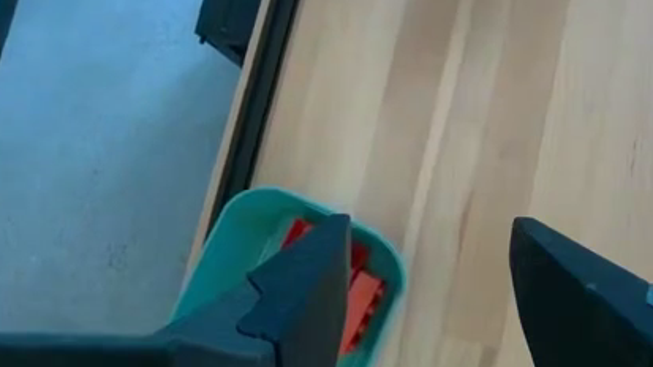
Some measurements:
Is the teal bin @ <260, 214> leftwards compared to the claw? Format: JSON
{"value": true}
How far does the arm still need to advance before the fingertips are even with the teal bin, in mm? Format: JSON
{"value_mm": 269}
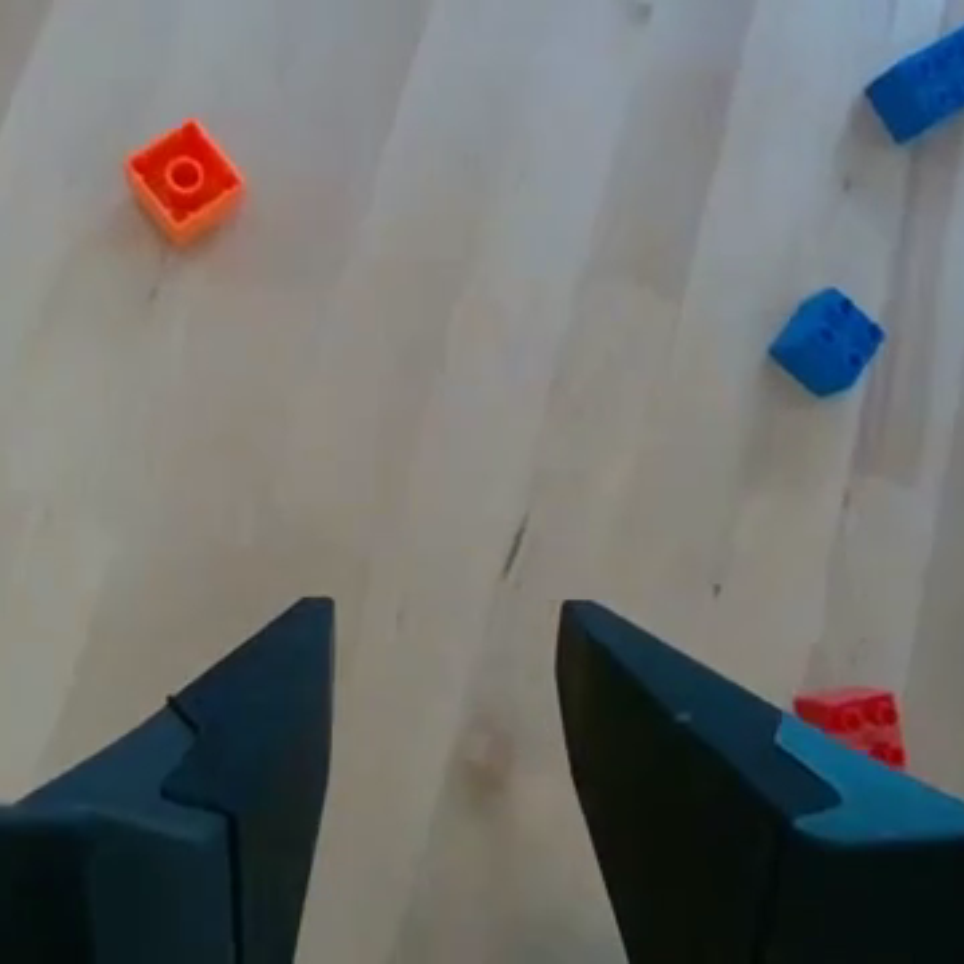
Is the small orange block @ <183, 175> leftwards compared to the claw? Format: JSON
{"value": true}
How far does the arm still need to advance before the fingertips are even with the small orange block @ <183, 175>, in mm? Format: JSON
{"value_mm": 249}
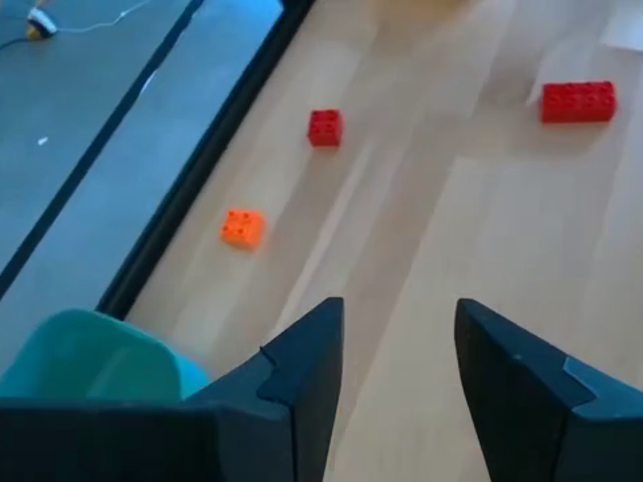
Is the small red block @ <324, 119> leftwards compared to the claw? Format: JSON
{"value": true}
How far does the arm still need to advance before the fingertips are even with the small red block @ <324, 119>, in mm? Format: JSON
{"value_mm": 373}
